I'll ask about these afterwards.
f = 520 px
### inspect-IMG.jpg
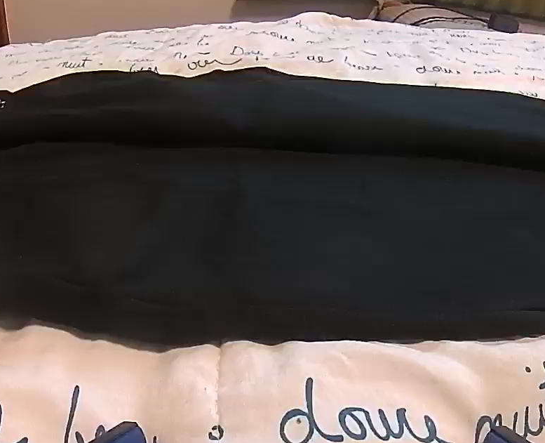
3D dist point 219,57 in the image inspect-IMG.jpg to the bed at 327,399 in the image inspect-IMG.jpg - 44.1 cm
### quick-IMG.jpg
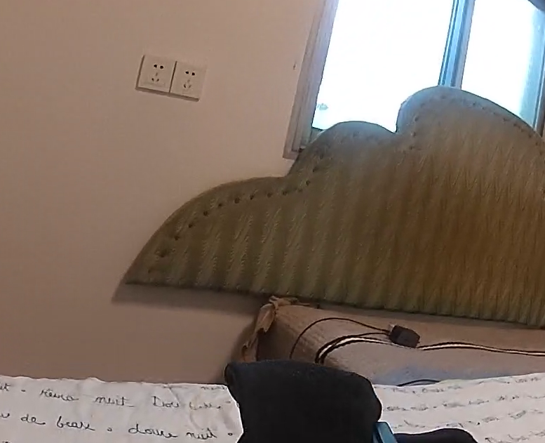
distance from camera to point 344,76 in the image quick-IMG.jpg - 160.5 cm
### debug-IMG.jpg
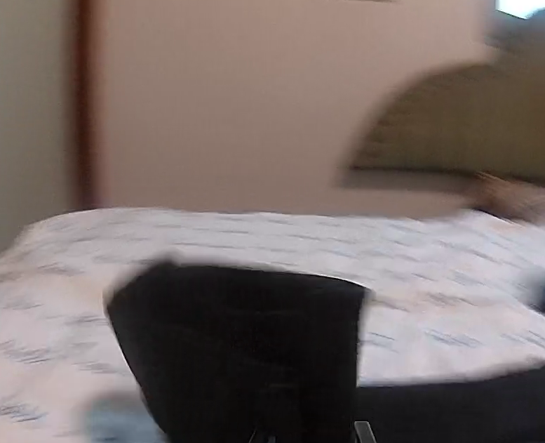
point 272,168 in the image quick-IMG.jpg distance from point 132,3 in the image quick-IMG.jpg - 61.1 cm
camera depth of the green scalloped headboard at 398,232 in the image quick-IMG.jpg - 161.8 cm
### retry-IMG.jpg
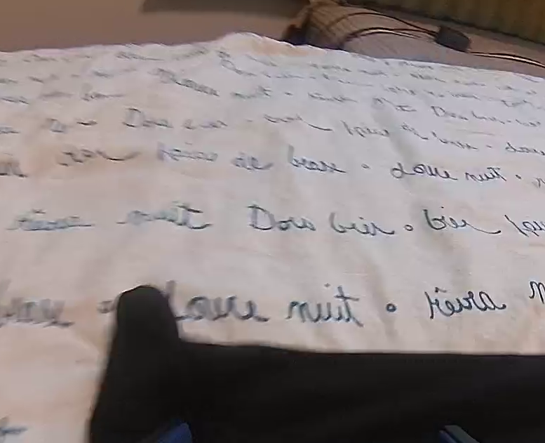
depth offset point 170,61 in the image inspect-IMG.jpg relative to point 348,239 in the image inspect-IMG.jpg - 29.5 cm
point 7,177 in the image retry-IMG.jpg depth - 29.0 cm
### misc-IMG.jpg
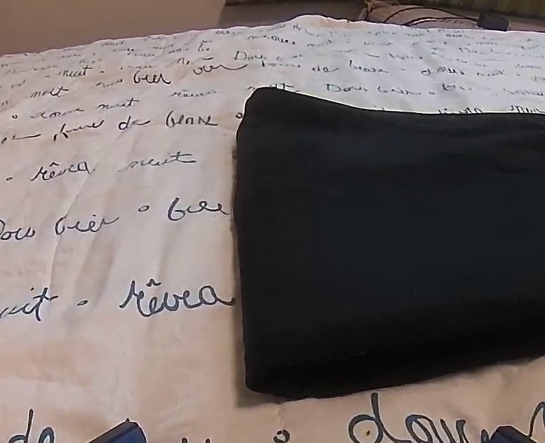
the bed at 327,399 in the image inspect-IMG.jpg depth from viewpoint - 14.8 cm
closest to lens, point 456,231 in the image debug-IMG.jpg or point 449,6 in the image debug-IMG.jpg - Point 456,231 in the image debug-IMG.jpg
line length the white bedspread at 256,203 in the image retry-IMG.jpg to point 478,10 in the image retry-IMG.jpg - 134.7 cm
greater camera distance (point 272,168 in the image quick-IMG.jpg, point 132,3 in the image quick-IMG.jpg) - Point 272,168 in the image quick-IMG.jpg
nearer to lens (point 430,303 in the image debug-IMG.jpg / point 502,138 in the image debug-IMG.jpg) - Point 430,303 in the image debug-IMG.jpg
